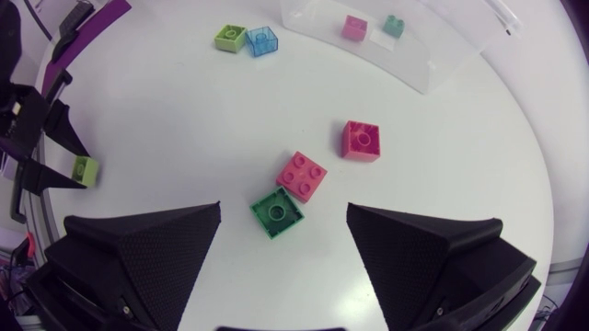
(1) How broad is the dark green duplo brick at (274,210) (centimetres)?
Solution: 3.2
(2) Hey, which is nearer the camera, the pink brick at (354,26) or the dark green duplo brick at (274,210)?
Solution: dark green duplo brick
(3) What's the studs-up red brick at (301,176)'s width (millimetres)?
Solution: 31
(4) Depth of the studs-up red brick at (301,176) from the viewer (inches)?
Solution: 6.8
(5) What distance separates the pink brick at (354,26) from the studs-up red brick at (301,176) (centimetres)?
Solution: 18.5
